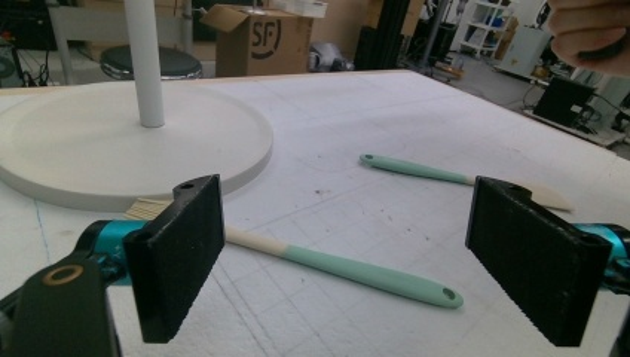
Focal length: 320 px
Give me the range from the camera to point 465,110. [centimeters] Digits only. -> 52.4
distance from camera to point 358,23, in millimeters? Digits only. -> 3107
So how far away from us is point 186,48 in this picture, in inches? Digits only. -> 69.5
